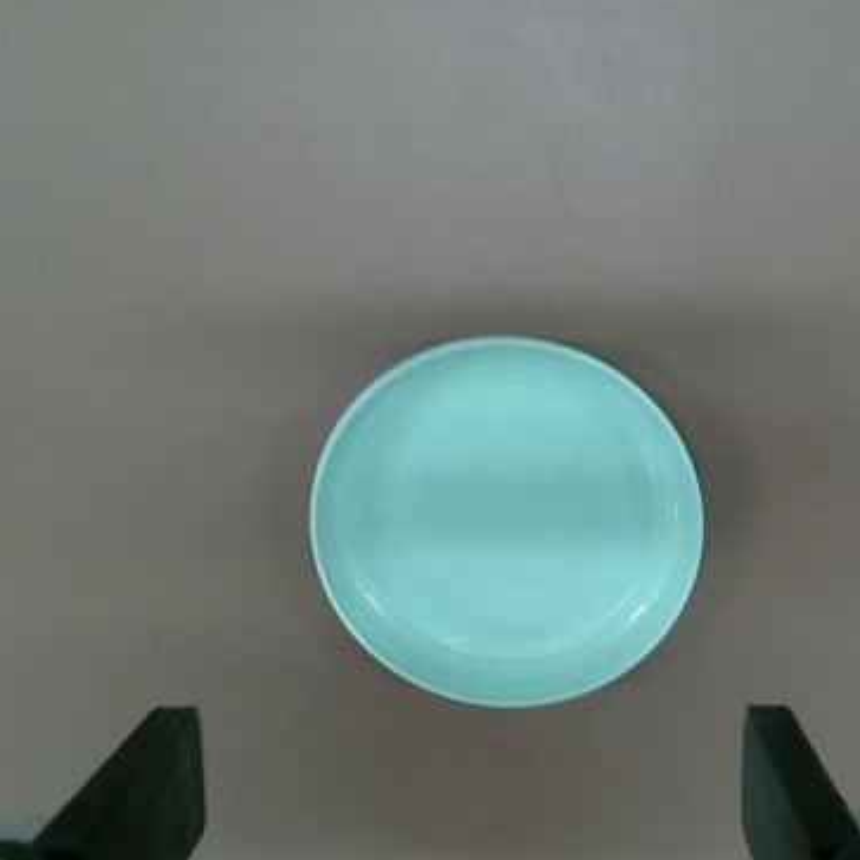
<question>From the tips of the fingers, how far forward along the approach axis is the green plate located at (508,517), in centimetres? Reply in plain English.</question>
<answer>The green plate lies ahead of the gripper tips, along the gripper axis, by 31.6cm.</answer>
